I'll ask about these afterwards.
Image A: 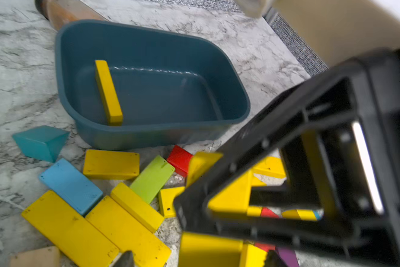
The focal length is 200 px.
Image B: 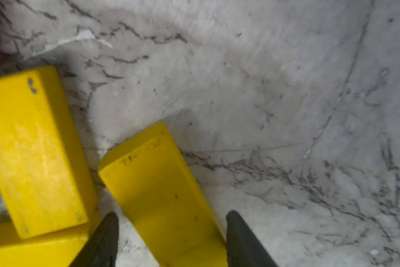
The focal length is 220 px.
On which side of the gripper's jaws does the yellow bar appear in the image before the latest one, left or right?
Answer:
left
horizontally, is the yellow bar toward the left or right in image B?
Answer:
left
